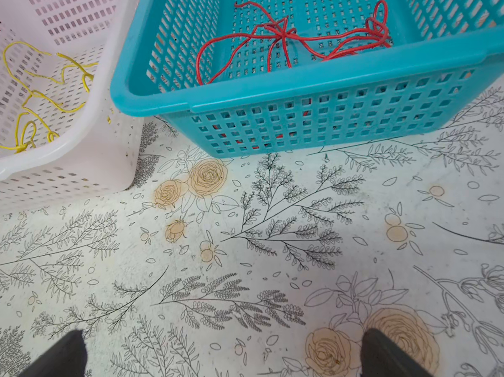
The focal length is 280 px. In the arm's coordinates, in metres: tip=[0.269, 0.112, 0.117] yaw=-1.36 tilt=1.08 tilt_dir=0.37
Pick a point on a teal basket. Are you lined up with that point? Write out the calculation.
Teal basket: pixel (483, 1)
Where the gripper would land if lowered straight down: (267, 365)
Error right in the picture ~ 0.170 m
Error up in the picture ~ 0.184 m
Picture right, in the arm's axes = (cos(yaw), sin(yaw)) = (cos(-1.36), sin(-1.36)) = (0.209, -0.978)
Picture up, in the arm's axes = (-sin(yaw), cos(yaw)) = (0.978, 0.209)
Move = error right * picture right + error up * picture up = 0.170 * (0.209, -0.978) + 0.184 * (0.978, 0.209) = (0.215, -0.128) m
Target = tip + move = (0.269, 0.112) + (0.215, -0.128) = (0.484, -0.016) m
Length of the move = sqrt(0.215**2 + (-0.128)**2) = 0.250 m
Lined up (within 0.02 m)? 0.250 >= 0.02, so no
